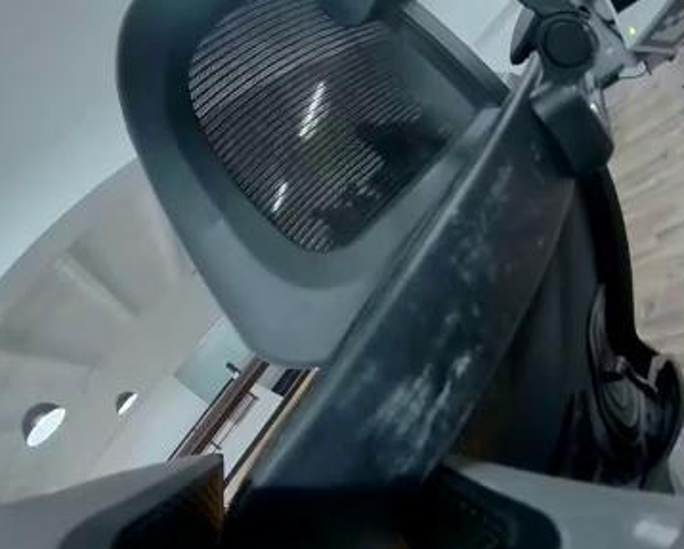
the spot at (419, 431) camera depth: 9 centimeters
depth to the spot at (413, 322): 9 centimeters
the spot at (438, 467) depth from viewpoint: 9 centimeters
